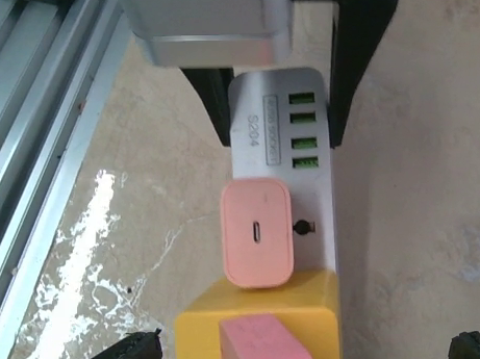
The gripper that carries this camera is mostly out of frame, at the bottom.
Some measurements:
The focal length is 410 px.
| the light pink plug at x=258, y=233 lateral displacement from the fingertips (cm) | left: 1.8 |
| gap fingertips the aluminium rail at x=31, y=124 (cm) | 27.5 |
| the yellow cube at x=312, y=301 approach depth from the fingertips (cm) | 4.6 |
